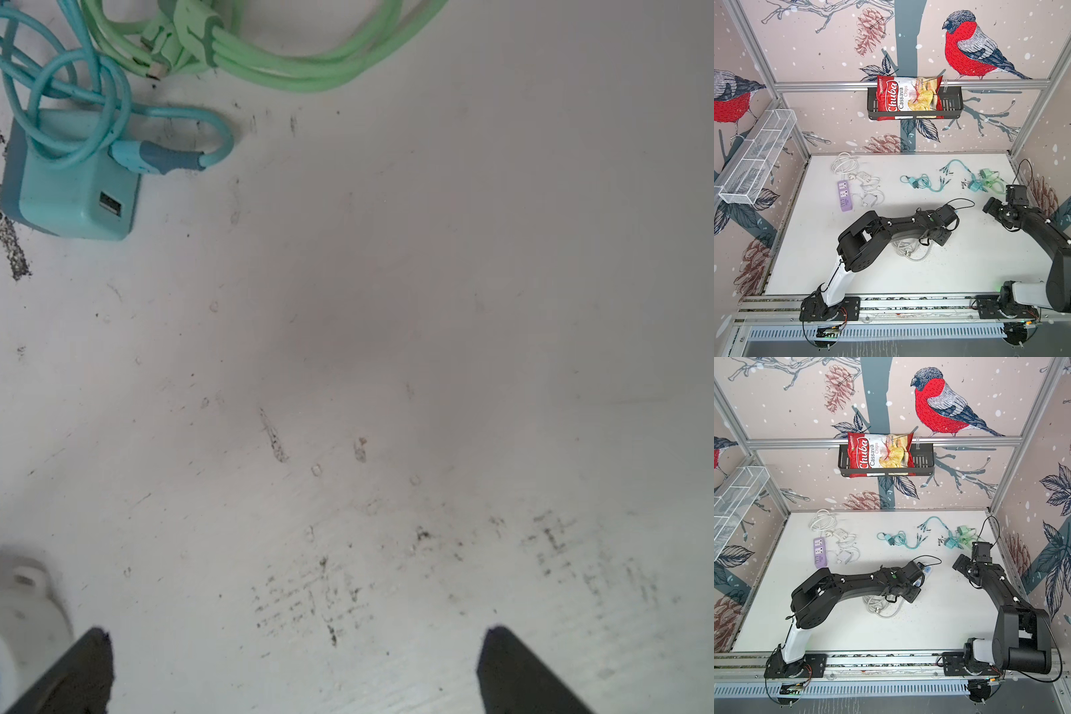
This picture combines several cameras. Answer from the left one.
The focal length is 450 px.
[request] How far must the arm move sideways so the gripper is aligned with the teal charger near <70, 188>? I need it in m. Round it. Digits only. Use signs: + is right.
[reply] -0.08
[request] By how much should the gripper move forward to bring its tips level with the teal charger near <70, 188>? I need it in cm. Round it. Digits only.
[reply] 12
